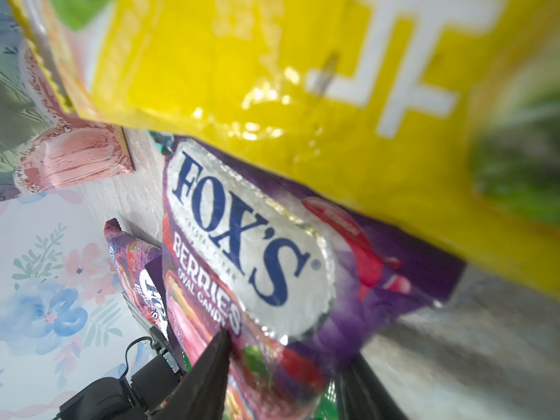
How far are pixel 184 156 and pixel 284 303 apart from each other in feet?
0.192

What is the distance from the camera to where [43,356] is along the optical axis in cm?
51.6

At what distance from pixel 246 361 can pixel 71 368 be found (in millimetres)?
738

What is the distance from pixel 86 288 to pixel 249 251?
697 millimetres

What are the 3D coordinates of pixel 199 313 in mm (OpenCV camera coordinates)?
(-33, 40, 96)

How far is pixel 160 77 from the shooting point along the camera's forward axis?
0.045m

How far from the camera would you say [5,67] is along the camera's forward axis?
13.2 cm

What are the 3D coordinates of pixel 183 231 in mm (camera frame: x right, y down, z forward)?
(-37, 8, 91)

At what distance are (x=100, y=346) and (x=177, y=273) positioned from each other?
701 mm

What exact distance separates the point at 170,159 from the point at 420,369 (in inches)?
4.81

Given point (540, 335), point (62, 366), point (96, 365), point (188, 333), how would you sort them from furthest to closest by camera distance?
1. point (96, 365)
2. point (62, 366)
3. point (188, 333)
4. point (540, 335)

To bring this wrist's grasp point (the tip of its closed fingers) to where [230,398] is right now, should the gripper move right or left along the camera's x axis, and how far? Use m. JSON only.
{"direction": "left", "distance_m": 0.020}

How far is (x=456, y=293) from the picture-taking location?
71 millimetres

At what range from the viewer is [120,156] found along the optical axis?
20.2cm

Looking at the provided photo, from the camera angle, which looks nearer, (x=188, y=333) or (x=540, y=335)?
(x=540, y=335)

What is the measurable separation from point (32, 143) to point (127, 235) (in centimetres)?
15.3

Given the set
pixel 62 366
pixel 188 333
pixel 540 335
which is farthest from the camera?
pixel 62 366

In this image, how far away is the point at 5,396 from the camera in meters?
0.477

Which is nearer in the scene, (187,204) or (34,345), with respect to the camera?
(187,204)

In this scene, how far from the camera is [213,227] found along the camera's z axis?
7.8 cm

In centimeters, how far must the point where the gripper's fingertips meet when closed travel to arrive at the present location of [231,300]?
3.3

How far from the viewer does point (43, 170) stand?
0.165 m

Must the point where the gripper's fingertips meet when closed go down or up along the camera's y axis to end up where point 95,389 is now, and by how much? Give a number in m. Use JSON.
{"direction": "down", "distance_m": 0.193}

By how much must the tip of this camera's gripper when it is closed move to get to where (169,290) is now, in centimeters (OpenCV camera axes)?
(-5.4, -1.3, 2.4)

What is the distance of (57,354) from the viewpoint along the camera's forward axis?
53.2cm

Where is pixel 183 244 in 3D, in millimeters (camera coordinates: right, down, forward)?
(-38, 13, 93)

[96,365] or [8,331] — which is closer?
[8,331]
